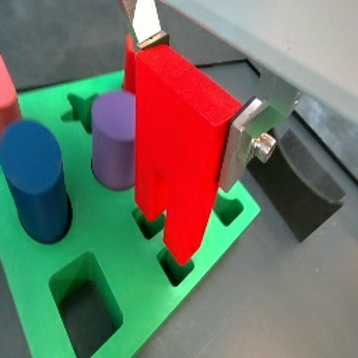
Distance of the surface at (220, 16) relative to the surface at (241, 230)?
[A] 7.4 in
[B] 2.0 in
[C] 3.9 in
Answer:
A
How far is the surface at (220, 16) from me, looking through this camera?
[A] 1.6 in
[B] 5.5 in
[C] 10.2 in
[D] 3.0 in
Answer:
D
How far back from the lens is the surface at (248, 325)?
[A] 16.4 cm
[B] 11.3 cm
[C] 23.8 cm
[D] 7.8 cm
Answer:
C
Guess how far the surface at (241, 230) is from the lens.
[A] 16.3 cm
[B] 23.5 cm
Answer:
B
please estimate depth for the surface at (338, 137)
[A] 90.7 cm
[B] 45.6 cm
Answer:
B
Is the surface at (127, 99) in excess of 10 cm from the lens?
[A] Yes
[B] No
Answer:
A
